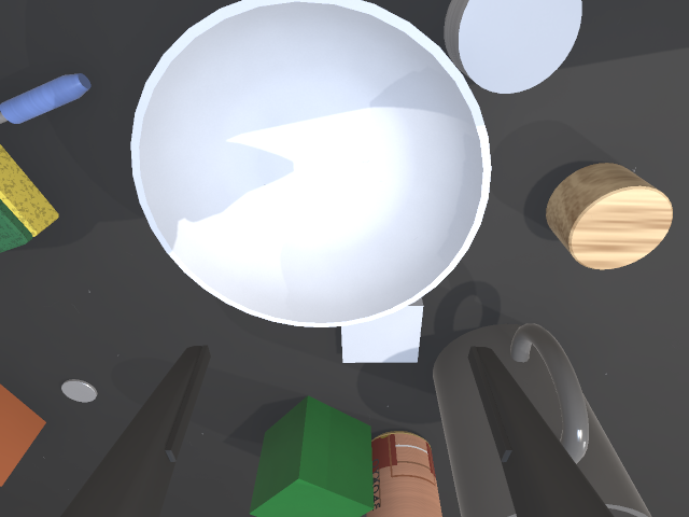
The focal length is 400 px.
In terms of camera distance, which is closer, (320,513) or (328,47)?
(328,47)

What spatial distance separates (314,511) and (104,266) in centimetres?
20.4

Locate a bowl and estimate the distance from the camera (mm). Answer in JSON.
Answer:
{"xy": [310, 159], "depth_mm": 189}

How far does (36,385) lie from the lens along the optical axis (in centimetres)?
29.3

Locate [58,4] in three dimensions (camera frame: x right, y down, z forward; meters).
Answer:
(-0.113, -0.100, 0.159)

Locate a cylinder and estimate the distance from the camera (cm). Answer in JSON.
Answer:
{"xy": [510, 40], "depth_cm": 14.0}

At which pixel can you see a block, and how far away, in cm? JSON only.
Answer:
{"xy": [314, 465], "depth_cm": 25.8}

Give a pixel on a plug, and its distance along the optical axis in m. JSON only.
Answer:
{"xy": [44, 98], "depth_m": 0.170}

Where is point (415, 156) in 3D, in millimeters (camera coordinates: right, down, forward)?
(32, -46, 182)

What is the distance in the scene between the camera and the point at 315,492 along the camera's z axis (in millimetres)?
254

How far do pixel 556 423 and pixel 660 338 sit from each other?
11.9 centimetres

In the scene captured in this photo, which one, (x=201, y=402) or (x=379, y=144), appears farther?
(x=201, y=402)

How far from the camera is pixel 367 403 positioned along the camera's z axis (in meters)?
0.298

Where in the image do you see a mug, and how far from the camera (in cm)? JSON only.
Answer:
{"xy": [535, 380], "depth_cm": 21.5}

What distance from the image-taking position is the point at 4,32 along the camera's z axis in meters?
0.165

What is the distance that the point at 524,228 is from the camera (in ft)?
0.696

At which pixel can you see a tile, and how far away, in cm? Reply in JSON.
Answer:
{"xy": [384, 337], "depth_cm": 24.7}

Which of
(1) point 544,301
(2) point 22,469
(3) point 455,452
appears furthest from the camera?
(2) point 22,469

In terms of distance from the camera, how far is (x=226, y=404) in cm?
30.2

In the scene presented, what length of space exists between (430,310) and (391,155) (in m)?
0.103

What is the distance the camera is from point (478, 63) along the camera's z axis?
144 millimetres

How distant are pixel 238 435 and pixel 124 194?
213 millimetres

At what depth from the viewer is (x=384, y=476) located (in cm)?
28.7
